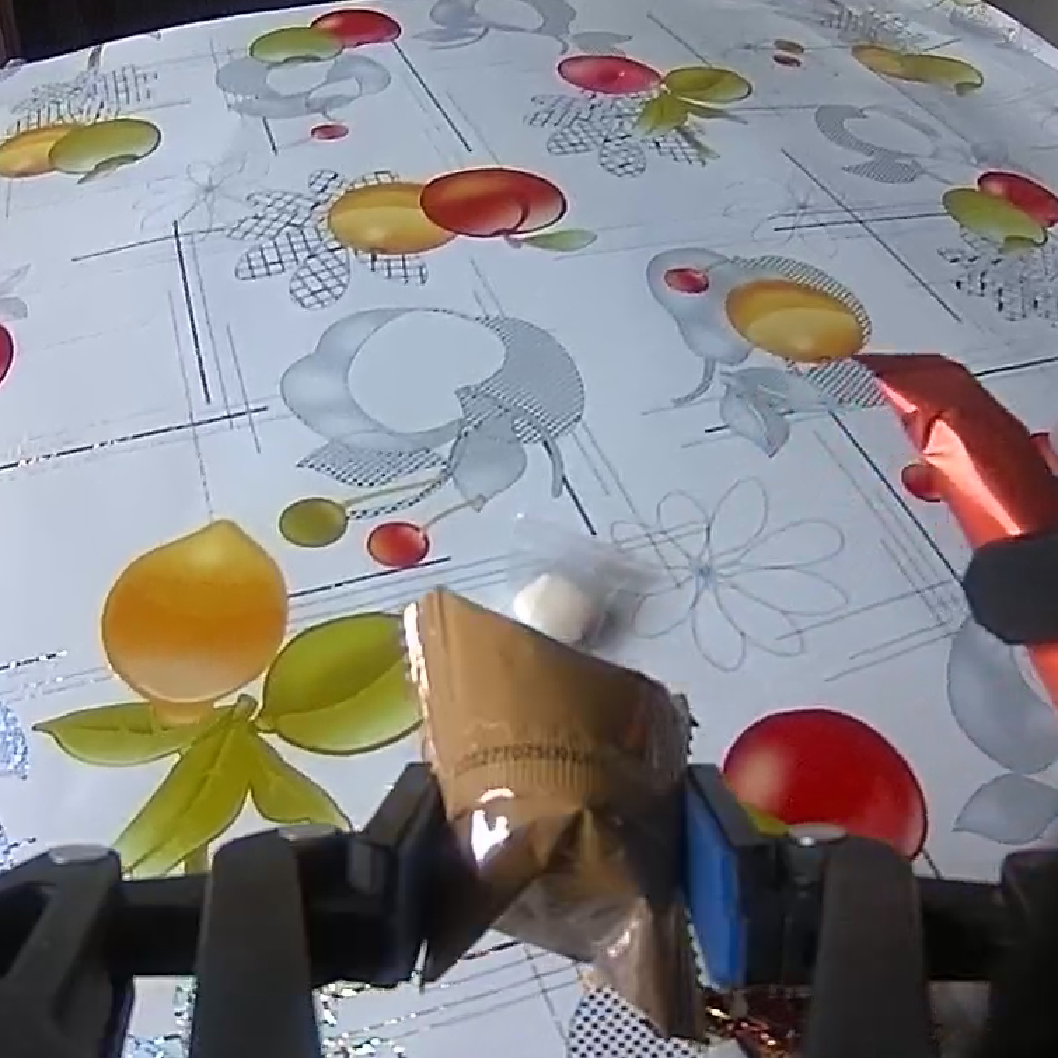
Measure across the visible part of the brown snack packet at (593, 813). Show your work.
Real size ~ 3.2 cm
Opposite edges: (448, 820), (680, 809)
Apparent size = sqrt((680 - 448)**2 + (820 - 809)**2) = 232 px
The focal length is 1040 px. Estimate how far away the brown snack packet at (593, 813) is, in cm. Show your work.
Depth = focal length * real size / apparent size = 1040 * 3.2 / 232 = 14.3 cm
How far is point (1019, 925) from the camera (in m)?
0.088
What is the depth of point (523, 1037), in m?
0.206
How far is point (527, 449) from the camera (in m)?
0.326
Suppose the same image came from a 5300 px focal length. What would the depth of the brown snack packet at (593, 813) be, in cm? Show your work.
Depth = focal length * real size / apparent size = 5300 * 3.2 / 232 = 73.1 cm
